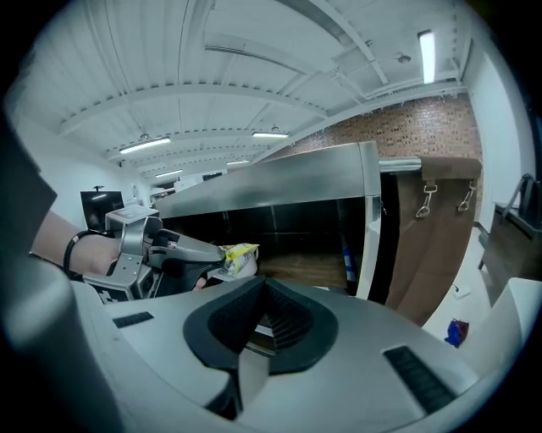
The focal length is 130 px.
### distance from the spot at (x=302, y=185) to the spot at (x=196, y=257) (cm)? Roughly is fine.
19

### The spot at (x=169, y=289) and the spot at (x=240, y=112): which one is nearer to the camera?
spot at (x=169, y=289)

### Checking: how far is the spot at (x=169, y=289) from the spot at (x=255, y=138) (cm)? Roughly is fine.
473

